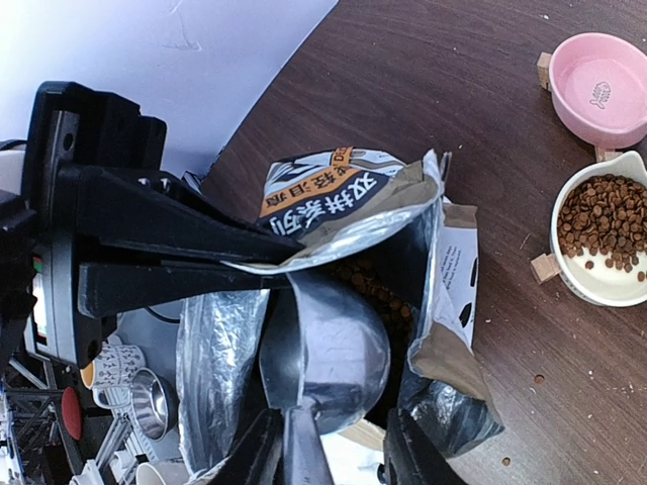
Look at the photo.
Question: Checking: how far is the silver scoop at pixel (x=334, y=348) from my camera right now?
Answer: 9.8 centimeters

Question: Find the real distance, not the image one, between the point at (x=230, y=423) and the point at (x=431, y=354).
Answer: 10.0 centimeters

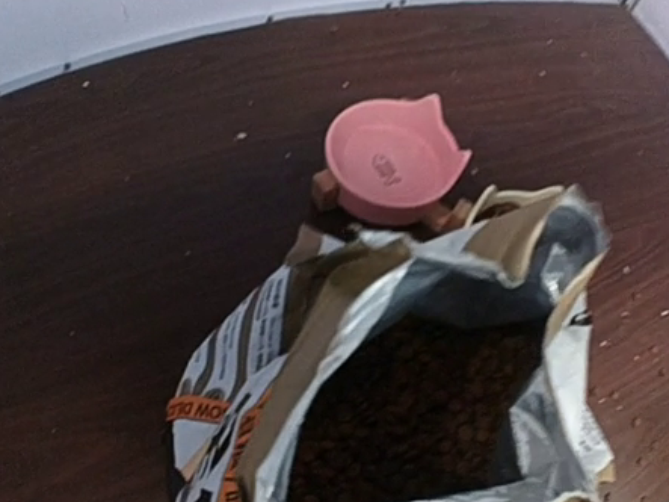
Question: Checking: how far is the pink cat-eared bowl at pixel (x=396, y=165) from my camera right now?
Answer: 49.6 centimeters

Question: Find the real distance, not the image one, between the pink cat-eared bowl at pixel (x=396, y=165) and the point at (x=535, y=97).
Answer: 25.6 centimeters

